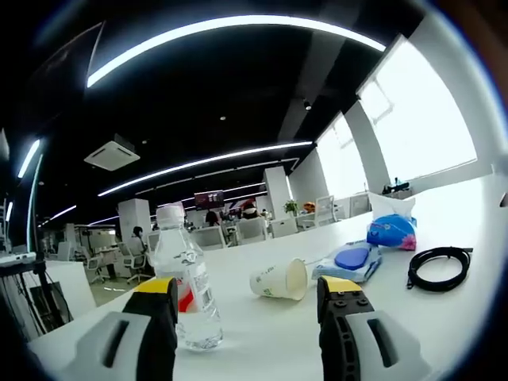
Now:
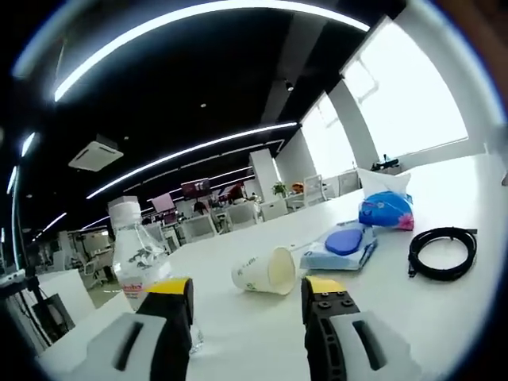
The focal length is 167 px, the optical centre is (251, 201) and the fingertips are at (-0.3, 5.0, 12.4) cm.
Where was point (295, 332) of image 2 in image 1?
[307, 334]
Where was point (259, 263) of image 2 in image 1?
[276, 271]
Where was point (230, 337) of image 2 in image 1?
[249, 335]
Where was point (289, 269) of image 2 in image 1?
[303, 278]
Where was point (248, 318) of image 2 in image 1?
[264, 320]
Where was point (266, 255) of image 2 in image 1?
[283, 265]
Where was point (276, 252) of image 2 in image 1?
[293, 262]
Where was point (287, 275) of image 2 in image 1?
[301, 283]
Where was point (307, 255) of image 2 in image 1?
[319, 268]
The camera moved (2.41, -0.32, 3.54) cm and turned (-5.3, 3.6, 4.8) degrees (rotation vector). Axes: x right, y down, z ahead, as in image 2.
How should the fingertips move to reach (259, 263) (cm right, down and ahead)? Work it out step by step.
Same point in image 1: (276, 271)
Lens distortion: too large to triangulate
Estimated depth ≈ 22.9 cm
Right of the camera ≈ 1.1 cm
Down from the camera ≈ 8.9 cm
Offset = (right, down, depth) − fingertips = (1.1, 8.9, 22.9) − (-0.3, 5.0, 12.4) = (1.4, 3.9, 10.5) cm
If I closed now, would that point be between the fingertips? no
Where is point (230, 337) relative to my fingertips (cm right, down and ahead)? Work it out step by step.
Same point in image 1: (249, 335)
Lens distortion: too large to triangulate
Estimated depth ≈ 15.0 cm
Right of the camera ≈ -2.5 cm
Down from the camera ≈ 16.4 cm
Offset = (right, down, depth) − fingertips = (-2.5, 16.4, 15.0) − (-0.3, 5.0, 12.4) = (-2.2, 11.4, 2.6) cm
If I closed now, would that point be between the fingertips? no
